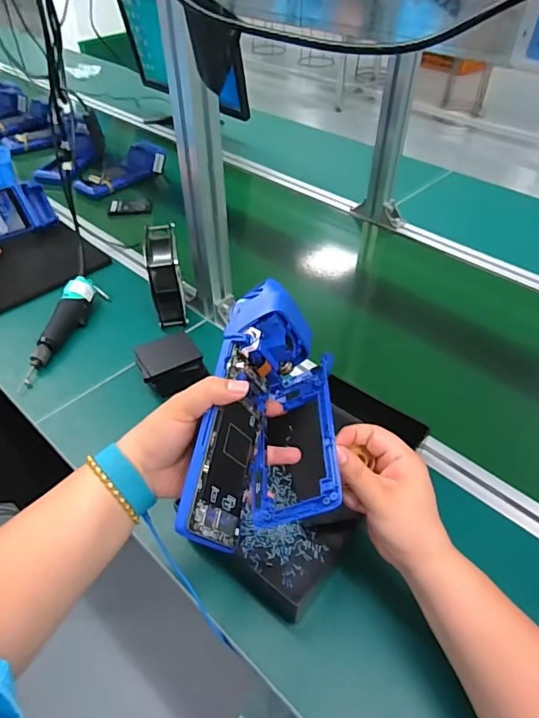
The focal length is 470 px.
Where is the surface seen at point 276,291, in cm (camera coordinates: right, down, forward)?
(0.6, -5.6, 41.3)

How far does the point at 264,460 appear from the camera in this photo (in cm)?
42.1

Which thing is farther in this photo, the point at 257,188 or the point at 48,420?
the point at 257,188

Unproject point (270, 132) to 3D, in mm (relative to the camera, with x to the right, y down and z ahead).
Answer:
(1, -625, 1388)

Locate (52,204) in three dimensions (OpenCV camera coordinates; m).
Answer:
(-0.439, -0.306, 0.985)

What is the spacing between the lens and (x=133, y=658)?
0.943 metres

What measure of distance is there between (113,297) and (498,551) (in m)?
0.670

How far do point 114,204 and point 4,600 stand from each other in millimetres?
904

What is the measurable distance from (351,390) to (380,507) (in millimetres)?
225

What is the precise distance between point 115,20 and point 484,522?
1574 millimetres

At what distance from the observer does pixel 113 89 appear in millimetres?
1713

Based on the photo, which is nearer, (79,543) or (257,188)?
(79,543)

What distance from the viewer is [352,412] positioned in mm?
587

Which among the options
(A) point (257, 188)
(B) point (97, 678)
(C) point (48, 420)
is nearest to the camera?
(C) point (48, 420)

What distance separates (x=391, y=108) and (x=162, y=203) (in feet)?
1.624

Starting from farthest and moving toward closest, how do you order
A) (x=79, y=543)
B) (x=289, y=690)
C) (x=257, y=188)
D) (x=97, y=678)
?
(x=257, y=188) → (x=97, y=678) → (x=289, y=690) → (x=79, y=543)

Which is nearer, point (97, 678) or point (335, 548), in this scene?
point (335, 548)

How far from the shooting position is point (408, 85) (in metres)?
0.827

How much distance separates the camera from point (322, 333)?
4.027 feet

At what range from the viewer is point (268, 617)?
43.5 cm

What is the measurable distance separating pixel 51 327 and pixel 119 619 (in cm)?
66.1

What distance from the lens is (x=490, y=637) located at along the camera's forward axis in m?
0.325

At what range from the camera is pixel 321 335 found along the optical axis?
123.0 centimetres
